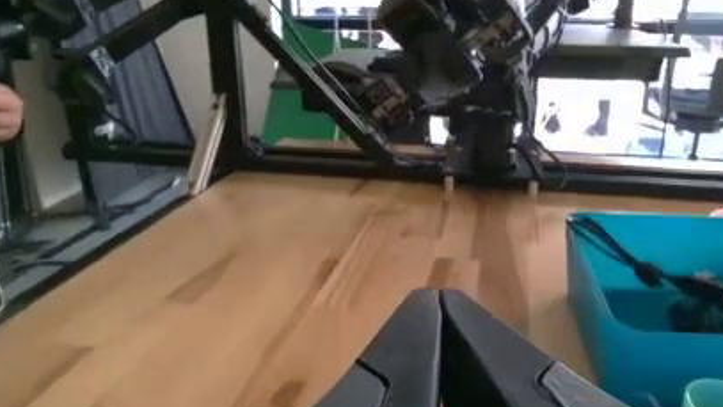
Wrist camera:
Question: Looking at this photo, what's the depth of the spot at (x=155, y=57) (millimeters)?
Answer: Maybe 3192 millimeters.

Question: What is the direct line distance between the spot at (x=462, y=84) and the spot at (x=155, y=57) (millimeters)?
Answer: That's roughly 2985 millimeters.

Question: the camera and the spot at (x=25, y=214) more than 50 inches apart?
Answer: Yes

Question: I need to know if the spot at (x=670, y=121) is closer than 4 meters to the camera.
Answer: Yes

